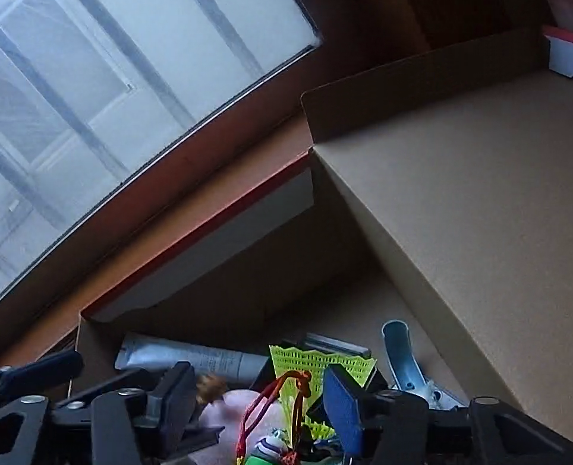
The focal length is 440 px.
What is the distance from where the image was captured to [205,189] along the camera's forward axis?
0.438 metres

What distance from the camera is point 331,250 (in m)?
0.346

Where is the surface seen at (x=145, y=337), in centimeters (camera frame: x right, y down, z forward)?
(-11.6, 8.6, 34.6)

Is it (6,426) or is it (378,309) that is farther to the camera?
(378,309)

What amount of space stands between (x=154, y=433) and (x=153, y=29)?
0.516m

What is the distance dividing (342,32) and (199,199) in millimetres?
222

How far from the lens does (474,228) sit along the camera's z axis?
8.03 inches

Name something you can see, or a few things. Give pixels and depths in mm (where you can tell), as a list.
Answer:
- open cardboard box (522, 209): 203 mm
- yellow-green shuttlecock (323, 364)
- grey tube (189, 359)
- pink soft toy (230, 407)

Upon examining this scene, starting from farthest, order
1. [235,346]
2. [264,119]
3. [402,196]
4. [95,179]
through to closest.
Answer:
[95,179] → [264,119] → [235,346] → [402,196]

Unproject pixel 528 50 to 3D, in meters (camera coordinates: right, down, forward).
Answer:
(0.199, -0.152, 0.303)

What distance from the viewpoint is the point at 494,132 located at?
0.268 meters

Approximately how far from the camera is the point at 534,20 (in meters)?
0.340

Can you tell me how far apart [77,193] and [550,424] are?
569 millimetres

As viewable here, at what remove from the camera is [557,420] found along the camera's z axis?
0.382 ft

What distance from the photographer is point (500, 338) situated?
151 millimetres

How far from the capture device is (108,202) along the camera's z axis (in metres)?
0.422

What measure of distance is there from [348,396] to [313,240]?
23.9 cm

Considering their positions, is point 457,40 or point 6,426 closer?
point 6,426
